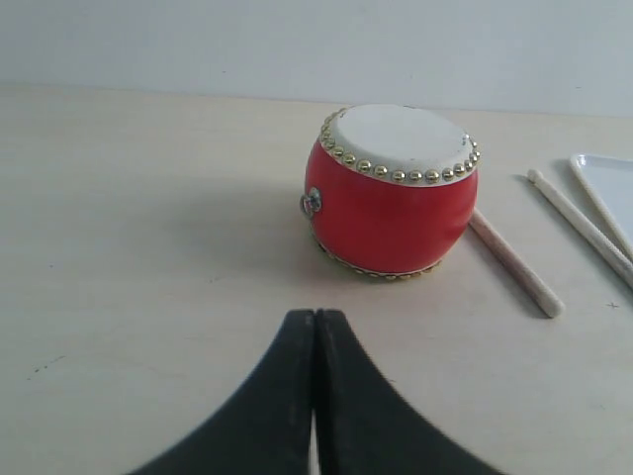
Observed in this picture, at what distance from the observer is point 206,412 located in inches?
11.45

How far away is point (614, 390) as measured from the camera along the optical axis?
334mm

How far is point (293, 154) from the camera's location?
1.850 ft

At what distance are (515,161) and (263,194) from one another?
1.068ft

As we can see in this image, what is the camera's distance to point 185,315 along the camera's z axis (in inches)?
13.75

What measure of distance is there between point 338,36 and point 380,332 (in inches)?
16.94

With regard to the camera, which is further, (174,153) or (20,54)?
(20,54)

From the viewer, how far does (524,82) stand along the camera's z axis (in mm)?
710

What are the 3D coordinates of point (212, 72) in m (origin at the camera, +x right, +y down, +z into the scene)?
(-0.138, -0.192, 0.656)

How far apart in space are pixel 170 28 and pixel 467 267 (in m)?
0.462

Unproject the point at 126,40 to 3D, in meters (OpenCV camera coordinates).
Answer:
(-0.239, -0.222, 0.620)

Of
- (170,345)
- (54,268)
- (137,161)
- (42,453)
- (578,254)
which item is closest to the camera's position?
(42,453)

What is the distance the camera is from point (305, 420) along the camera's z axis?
74 millimetres

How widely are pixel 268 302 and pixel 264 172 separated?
0.634 ft

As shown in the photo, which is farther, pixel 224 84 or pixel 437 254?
pixel 224 84

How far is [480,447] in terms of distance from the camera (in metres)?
0.291

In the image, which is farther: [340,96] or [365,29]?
[340,96]

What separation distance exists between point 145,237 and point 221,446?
0.375 metres

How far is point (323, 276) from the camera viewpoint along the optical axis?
1.303 ft

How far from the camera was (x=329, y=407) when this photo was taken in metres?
0.079

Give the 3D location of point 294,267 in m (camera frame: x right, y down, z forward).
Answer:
(-0.017, 0.043, 0.402)

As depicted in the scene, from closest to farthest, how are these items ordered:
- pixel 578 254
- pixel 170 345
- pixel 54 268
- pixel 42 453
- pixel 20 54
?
1. pixel 42 453
2. pixel 170 345
3. pixel 54 268
4. pixel 578 254
5. pixel 20 54

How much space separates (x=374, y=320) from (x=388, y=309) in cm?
1.7
